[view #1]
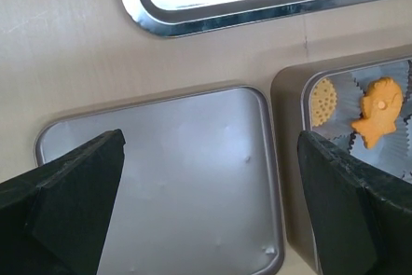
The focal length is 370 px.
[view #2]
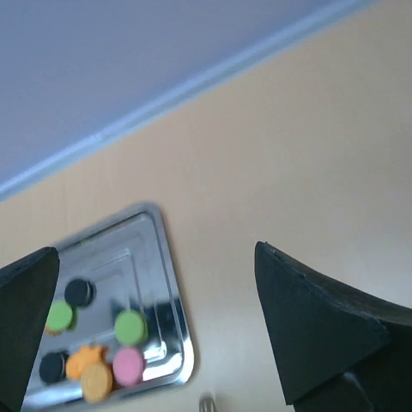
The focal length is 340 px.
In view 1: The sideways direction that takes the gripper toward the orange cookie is right.
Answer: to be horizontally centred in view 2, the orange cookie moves right.
